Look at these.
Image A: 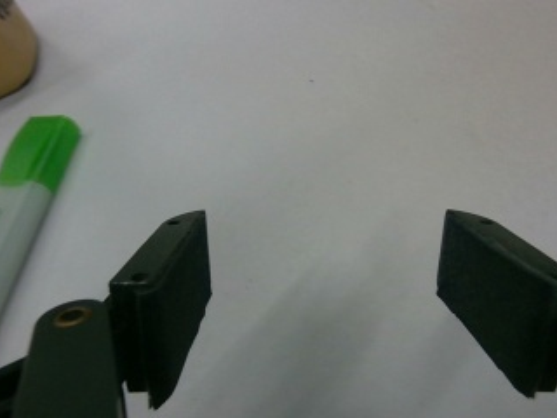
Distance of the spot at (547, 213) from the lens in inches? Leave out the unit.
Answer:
5.8
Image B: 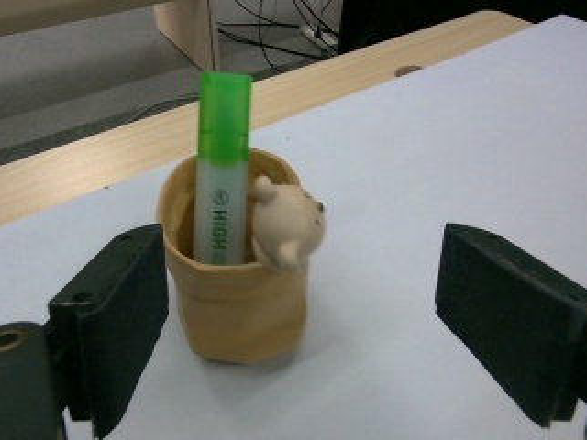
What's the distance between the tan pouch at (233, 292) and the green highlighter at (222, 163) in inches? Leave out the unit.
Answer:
2.4
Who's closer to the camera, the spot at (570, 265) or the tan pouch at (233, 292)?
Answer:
tan pouch at (233, 292)
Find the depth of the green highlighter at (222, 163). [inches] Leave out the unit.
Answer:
7.2
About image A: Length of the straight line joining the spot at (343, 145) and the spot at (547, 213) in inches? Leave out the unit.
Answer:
3.5
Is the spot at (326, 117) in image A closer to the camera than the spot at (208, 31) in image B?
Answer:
yes
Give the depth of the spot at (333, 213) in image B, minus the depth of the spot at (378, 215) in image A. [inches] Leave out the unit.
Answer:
5.0
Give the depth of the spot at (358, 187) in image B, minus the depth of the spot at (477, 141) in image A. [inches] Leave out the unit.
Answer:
5.2
